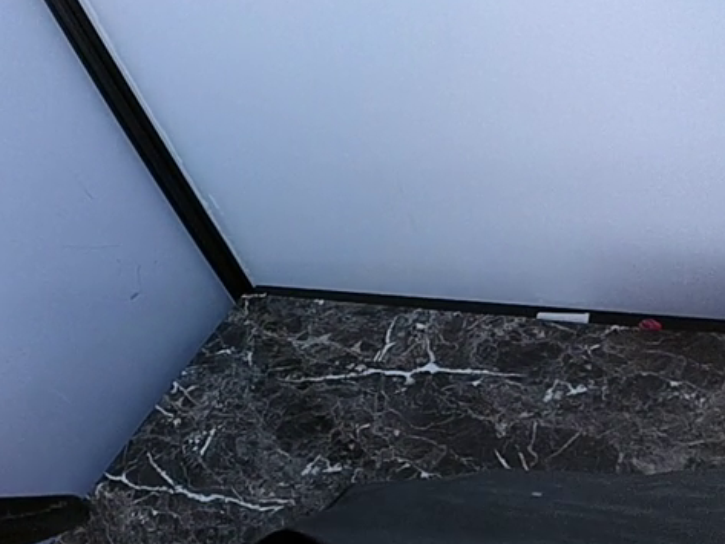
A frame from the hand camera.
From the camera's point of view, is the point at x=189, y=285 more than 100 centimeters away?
no
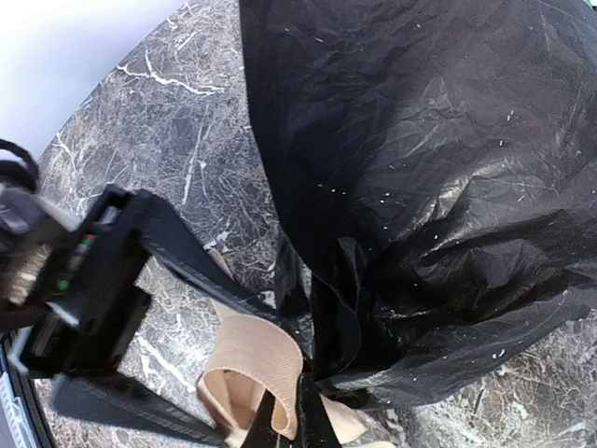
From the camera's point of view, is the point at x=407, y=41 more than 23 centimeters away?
no
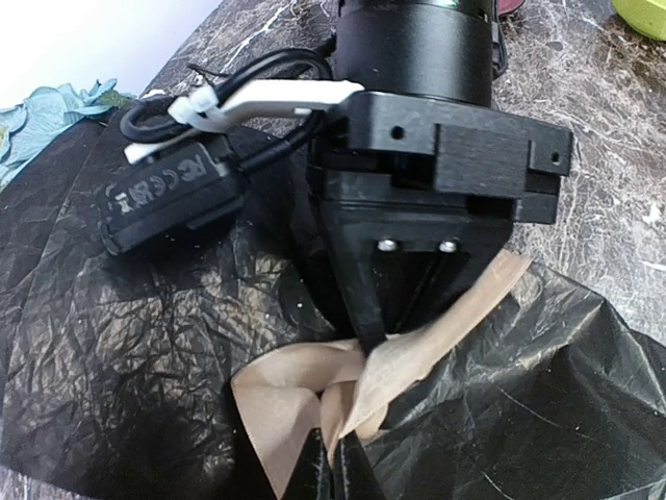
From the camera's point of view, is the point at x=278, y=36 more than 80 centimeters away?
no
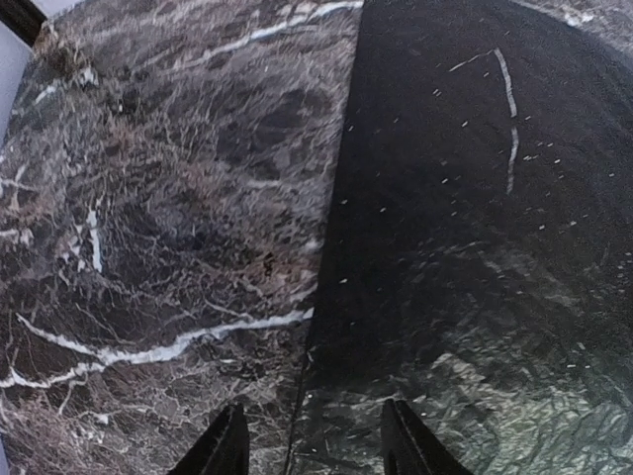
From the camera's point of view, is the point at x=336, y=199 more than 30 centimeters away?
no
